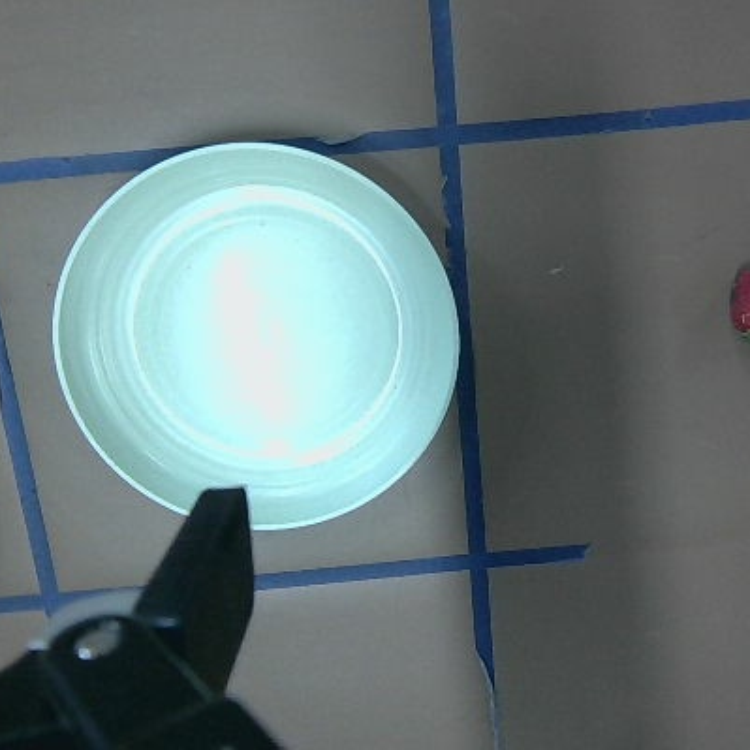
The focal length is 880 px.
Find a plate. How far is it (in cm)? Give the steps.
Pixel: (256, 328)
Endpoints: (57, 291), (454, 376)
Size in pixels = sqrt((454 - 57)**2 + (376 - 291)**2) = 406 px
Actual size ~ 19.8 cm
Depth = focal length * actual size / size in pixels = 880 * 19.8 / 406 = 42.9 cm
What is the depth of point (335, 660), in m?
0.506
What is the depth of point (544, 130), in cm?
43.7
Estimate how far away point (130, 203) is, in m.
0.420
